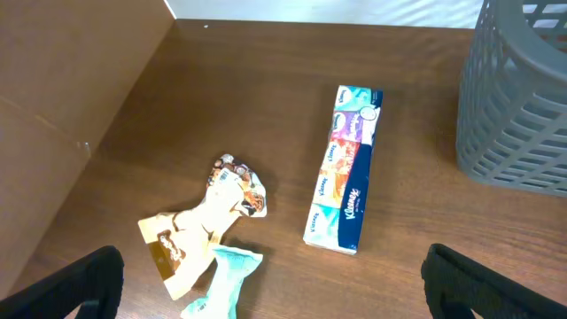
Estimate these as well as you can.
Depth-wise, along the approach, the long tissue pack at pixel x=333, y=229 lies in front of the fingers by 241mm.
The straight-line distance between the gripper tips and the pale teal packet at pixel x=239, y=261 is 360mm.
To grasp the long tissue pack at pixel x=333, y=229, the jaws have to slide right.
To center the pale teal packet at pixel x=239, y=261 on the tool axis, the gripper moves 67mm to the left and 253mm down.
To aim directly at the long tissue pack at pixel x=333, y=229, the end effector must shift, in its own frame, down.
